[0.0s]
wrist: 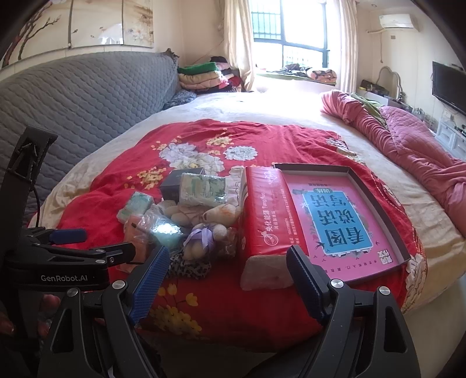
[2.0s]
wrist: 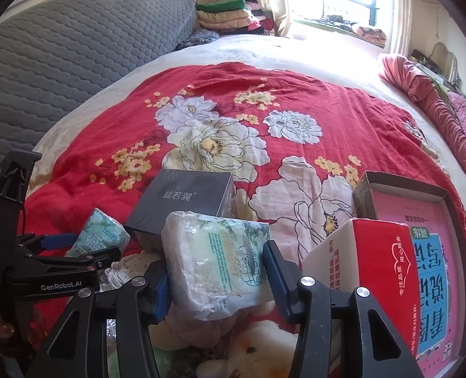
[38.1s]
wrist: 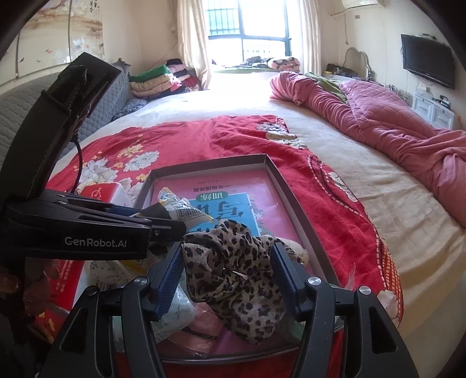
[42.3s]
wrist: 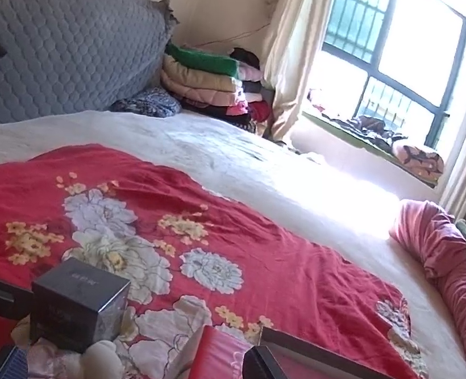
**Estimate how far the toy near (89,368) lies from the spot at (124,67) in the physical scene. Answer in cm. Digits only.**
150.6

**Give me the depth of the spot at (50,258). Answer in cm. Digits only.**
40.6

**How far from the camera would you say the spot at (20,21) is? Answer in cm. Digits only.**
81.5

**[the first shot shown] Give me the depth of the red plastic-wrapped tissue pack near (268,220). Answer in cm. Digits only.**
21.1

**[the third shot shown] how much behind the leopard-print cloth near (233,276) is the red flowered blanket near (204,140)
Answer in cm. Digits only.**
37.3

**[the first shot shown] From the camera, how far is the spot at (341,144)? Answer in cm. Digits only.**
60.4

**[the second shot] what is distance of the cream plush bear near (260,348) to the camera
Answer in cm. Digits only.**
7.8

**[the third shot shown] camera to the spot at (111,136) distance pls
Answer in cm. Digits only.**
63.5

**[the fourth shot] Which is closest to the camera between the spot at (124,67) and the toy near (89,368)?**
toy near (89,368)

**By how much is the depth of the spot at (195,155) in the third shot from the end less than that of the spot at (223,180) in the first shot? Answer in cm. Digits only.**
4.3

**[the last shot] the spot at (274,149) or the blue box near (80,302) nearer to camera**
blue box near (80,302)

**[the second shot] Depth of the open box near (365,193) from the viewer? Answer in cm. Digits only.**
18.6

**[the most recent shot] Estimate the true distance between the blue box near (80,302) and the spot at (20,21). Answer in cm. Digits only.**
93.7

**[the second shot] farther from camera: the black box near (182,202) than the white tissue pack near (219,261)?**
yes

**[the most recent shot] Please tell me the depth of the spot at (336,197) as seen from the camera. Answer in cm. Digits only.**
137.7

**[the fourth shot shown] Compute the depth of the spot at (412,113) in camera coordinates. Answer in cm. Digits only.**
351.3

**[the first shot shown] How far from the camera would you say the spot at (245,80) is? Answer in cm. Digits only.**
222.1

